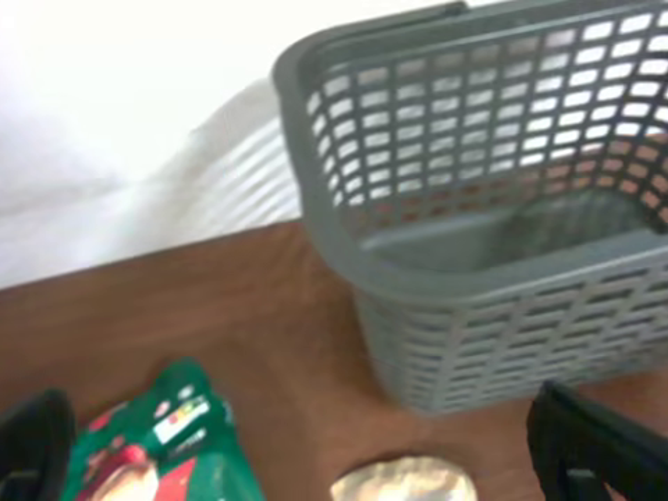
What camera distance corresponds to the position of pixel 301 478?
417 millimetres

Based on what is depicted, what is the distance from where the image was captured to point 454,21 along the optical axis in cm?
39.8

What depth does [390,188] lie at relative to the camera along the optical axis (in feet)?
1.689

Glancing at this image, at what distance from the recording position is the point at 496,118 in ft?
1.544

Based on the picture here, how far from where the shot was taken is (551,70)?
0.440m

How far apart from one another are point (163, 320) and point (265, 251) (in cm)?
15.9

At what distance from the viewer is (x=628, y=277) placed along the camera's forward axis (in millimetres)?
255

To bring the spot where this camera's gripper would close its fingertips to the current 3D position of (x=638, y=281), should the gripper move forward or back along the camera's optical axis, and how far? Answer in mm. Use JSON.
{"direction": "forward", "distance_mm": 161}

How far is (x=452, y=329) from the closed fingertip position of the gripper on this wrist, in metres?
0.183

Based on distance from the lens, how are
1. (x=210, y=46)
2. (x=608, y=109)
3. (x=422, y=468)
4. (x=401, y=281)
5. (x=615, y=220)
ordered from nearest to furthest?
1. (x=401, y=281)
2. (x=422, y=468)
3. (x=210, y=46)
4. (x=608, y=109)
5. (x=615, y=220)

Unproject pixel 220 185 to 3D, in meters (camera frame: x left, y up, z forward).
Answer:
(0.147, 0.084, 0.579)

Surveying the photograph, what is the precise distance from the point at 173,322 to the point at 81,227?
0.588ft

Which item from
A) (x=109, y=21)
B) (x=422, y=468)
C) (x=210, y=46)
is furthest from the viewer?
(x=210, y=46)

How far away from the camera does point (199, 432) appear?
38.1cm

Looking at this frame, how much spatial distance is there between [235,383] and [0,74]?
391 mm

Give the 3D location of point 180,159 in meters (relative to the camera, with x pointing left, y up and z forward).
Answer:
(0.186, 0.110, 0.537)

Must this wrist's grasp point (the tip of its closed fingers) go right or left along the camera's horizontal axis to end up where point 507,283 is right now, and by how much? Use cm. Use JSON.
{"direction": "right", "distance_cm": 8.1}

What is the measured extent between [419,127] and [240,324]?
0.302 m

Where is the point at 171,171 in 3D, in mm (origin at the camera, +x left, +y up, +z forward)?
(200, 97, 546)

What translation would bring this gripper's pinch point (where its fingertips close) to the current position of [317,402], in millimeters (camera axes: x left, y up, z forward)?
(12, -123, 370)

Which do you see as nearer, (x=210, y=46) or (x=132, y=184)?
(x=210, y=46)

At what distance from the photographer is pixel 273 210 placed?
0.630 m

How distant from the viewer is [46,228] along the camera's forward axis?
0.560m

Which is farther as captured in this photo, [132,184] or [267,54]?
[132,184]

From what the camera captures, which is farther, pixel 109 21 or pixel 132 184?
pixel 132 184

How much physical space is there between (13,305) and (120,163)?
10.43 inches

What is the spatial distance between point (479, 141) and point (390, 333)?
28.8 cm
